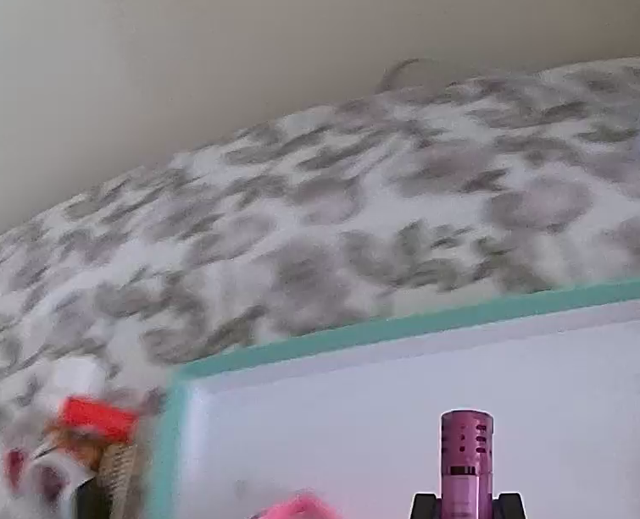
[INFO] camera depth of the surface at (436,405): 0.24 m.
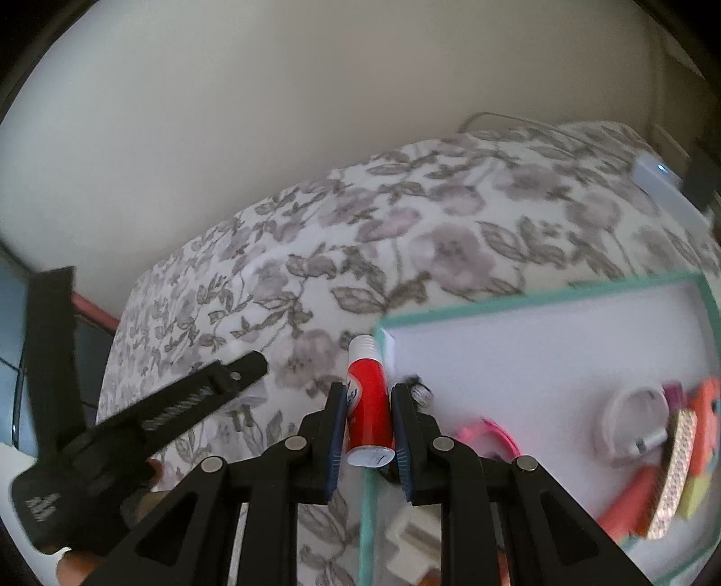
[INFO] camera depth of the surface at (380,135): 0.35 m.
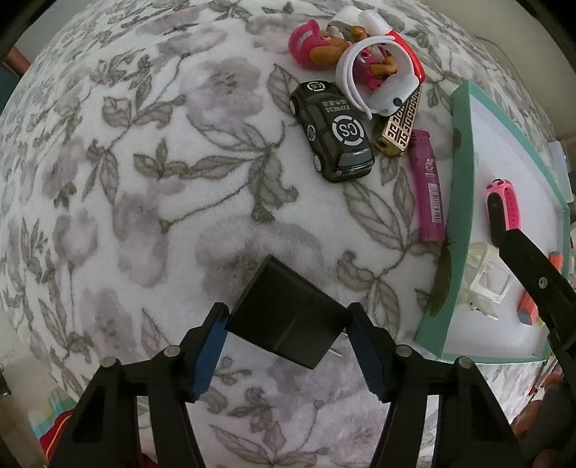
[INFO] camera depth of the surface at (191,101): 0.15 m.
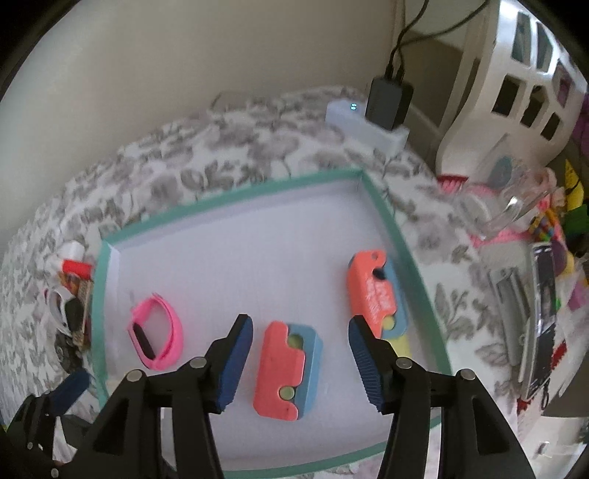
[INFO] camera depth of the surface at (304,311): 0.18 m.
